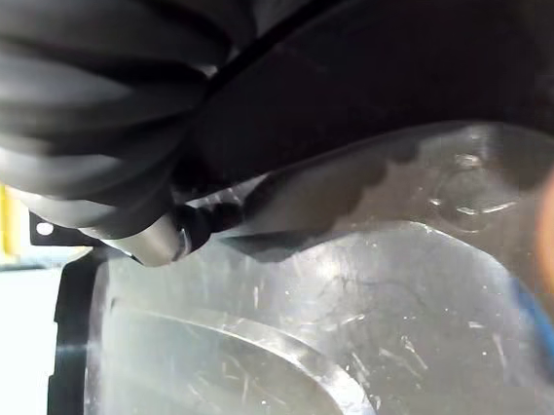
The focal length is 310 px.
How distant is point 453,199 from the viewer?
0.081 m

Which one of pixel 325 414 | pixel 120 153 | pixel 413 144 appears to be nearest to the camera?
pixel 120 153

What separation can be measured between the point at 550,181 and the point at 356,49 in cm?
5.4

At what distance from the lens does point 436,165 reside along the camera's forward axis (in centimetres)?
8.3

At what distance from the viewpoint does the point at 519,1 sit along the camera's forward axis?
6.5 cm

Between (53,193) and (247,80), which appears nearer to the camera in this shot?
(53,193)

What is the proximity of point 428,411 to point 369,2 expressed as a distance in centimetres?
10.7

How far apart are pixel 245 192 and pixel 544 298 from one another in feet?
0.310

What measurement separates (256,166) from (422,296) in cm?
6.9

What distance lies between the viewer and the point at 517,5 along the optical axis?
65mm

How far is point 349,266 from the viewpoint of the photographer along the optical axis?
10.0 cm

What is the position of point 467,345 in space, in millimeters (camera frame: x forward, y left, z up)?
(79, -50, -36)

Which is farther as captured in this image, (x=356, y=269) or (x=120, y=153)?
(x=356, y=269)

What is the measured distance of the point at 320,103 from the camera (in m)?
0.092

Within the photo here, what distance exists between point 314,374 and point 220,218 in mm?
72

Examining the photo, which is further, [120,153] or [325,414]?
[325,414]

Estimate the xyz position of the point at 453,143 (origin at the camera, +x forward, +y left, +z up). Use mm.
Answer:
(81, -45, 16)

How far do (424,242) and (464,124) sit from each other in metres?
0.031

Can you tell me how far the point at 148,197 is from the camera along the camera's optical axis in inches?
3.26

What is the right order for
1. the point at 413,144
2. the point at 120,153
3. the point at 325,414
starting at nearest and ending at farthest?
the point at 120,153 → the point at 413,144 → the point at 325,414

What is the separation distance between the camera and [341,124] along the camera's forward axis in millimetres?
93

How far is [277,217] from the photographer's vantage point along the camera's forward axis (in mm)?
116

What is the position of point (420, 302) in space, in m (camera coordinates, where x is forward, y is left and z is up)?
(0.086, -0.040, -0.027)
